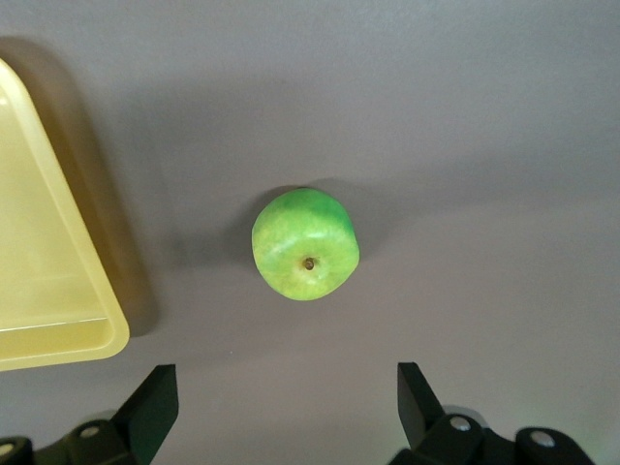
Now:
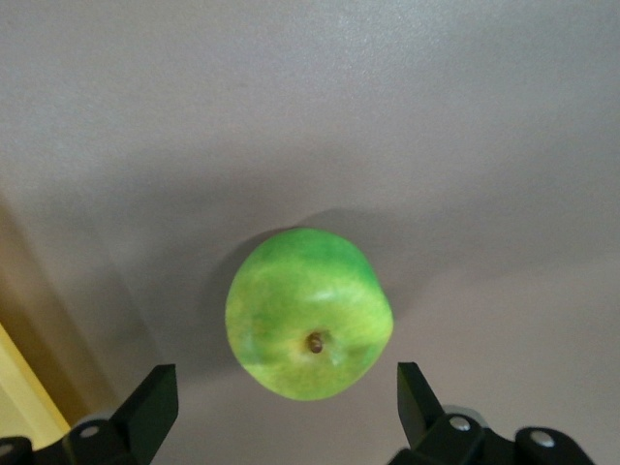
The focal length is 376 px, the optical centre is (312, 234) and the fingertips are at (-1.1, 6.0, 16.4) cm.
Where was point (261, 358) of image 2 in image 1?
[274, 268]
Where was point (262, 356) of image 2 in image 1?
[275, 266]
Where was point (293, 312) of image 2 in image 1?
[301, 242]
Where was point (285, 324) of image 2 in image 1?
[294, 248]
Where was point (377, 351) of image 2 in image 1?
[346, 274]
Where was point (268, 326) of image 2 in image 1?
[283, 249]
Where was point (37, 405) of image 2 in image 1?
[102, 272]
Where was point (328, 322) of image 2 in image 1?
[320, 251]
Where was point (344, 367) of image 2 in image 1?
[324, 281]
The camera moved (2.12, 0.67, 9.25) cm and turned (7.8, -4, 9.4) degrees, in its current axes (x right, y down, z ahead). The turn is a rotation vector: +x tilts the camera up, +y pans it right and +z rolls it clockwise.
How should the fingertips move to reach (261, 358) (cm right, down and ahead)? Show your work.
In image 1: (274, 268)
Lens distortion: small
Without the rotation = (274, 268) rotated by (-7.8, 4, -9.4) degrees = (310, 324)
Parallax in x = 310 − 261 = 49 px
Pixels from centre = 310 − 312 = -2 px
Depth = (focal length × move right − pixels from centre × move ahead) ÷ parallax = (376 × 2.12 − (-2) × 9.25) ÷ 49 = (797.12 − (-18.5)) ÷ 49 = 815.62 ÷ 49 = 16.6 cm
Right of the camera = (x − centre x) × depth ÷ focal length = (261 − 312) × 16.6 ÷ 376 = -2.3 cm
Down from the camera = (y − centre y) × depth ÷ focal length = (358 − 234) × 16.6 ÷ 376 = 5.5 cm
From the fingertips = (right, down, depth) − fingertips = (-2.3, 5.5, 16.6) − (-1.1, 6.0, 16.4) = (-1.2, -0.5, 0.2) cm
If I closed now, would that point be between the fingertips? yes
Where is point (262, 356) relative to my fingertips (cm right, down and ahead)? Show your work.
In image 1: (275, 266)
Lens distortion: small
Without the rotation = (275, 266) rotated by (-7.8, 4, -9.4) degrees = (311, 322)
Parallax in x = 311 − 262 = 49 px
Pixels from centre = 311 − 312 = -1 px
Depth = (focal length × move right − pixels from centre × move ahead) ÷ parallax = (376 × 2.12 − (-1) × 9.25) ÷ 49 = (797.12 − (-9.25)) ÷ 49 = 806.37 ÷ 49 = 16.5 cm
Right of the camera = (x − centre x) × depth ÷ focal length = (262 − 312) × 16.5 ÷ 376 = -2.2 cm
Down from the camera = (y − centre y) × depth ÷ focal length = (356 − 234) × 16.5 ÷ 376 = 5.4 cm
From the fingertips = (right, down, depth) − fingertips = (-2.2, 5.4, 16.5) − (-1.1, 6.0, 16.4) = (-1.1, -0.6, 0.1) cm
If I closed now, would that point be between the fingertips? yes
